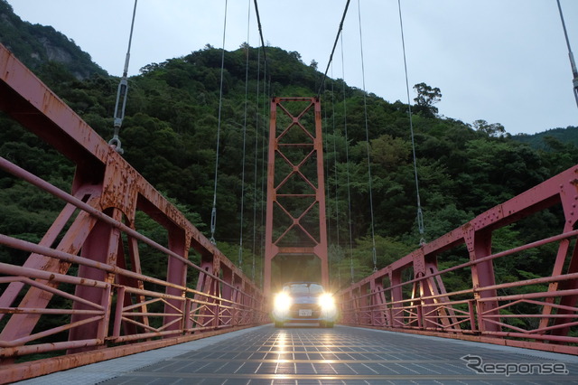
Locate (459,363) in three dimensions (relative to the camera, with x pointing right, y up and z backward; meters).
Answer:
(1.22, -1.23, -2.80)

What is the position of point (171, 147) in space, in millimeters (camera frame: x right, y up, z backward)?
(-9598, 3641, -31797)

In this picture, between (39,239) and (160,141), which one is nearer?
(39,239)

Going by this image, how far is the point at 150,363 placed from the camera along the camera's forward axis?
2594 millimetres

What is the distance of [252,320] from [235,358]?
32.6 ft

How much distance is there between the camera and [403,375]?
2.31 metres

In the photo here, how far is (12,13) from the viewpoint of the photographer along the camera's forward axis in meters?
55.2

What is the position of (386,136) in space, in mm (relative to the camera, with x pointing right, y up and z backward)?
(9356, 5439, -37625)

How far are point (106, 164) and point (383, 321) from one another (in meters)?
7.99

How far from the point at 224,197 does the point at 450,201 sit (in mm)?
17846

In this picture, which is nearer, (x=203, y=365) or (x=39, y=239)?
(x=203, y=365)

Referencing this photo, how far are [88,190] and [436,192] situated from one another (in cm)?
3106

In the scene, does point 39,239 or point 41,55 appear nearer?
point 39,239

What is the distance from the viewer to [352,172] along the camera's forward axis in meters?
35.2

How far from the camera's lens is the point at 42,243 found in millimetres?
2350

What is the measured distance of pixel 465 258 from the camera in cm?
2183

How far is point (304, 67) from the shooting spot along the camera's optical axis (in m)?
64.6

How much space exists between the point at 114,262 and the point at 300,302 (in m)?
7.92

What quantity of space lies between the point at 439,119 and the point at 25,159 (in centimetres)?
4316

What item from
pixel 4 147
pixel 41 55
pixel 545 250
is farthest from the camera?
pixel 41 55

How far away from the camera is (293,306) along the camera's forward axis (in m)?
10.3

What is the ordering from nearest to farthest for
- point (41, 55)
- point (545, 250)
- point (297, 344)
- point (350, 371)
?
point (350, 371)
point (297, 344)
point (545, 250)
point (41, 55)

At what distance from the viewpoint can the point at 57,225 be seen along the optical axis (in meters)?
2.55
